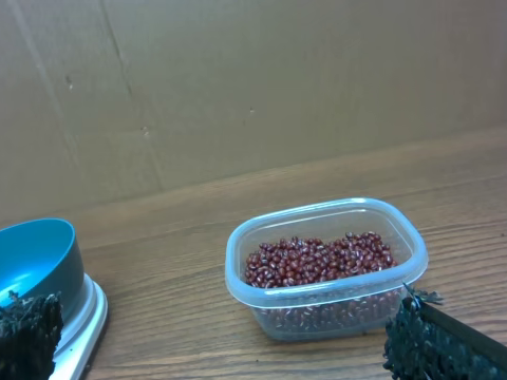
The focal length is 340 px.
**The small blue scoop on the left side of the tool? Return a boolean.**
True

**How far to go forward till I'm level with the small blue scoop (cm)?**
24.9 centimeters

